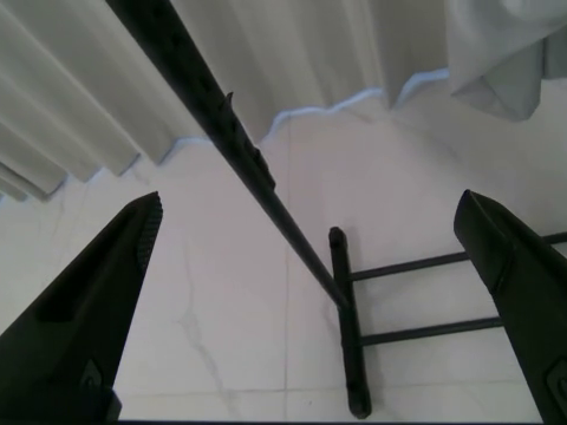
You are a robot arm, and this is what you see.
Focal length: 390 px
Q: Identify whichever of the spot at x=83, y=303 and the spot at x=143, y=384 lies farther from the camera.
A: The spot at x=143, y=384.
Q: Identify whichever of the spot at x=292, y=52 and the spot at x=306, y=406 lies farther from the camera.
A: The spot at x=292, y=52.
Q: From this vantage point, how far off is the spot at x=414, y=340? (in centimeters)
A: Approximately 76.4 centimetres.
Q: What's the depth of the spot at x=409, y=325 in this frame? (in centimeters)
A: Approximately 78.2 centimetres.
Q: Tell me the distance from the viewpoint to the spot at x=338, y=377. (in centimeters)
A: Approximately 77.8 centimetres.
